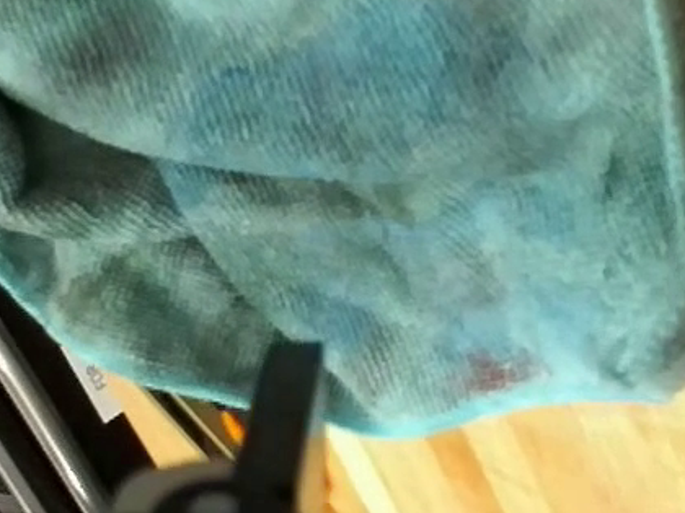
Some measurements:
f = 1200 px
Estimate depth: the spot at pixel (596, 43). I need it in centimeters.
19 centimeters
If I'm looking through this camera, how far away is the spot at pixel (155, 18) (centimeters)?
26 centimeters
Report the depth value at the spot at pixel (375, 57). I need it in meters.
0.22 meters
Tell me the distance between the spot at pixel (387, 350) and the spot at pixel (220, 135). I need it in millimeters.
72 millimeters
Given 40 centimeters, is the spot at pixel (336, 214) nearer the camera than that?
yes
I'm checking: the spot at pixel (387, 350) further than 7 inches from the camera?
yes
